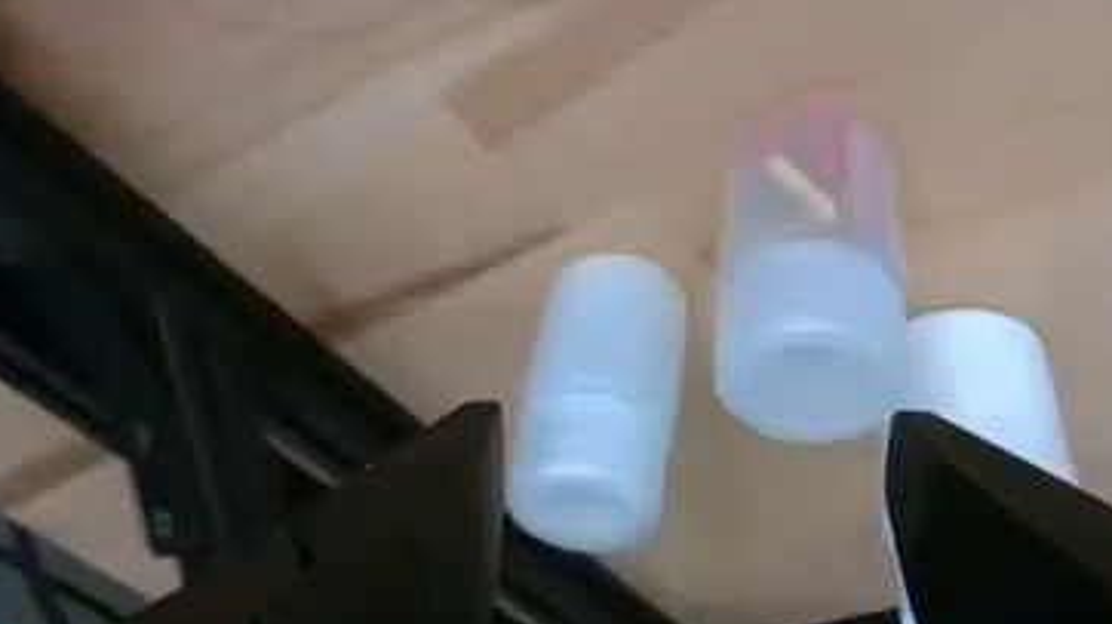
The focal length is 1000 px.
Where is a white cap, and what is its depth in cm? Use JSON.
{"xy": [600, 391], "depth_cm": 20.6}
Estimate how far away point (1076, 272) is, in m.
0.227
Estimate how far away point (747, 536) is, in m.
0.320
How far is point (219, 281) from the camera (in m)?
0.254
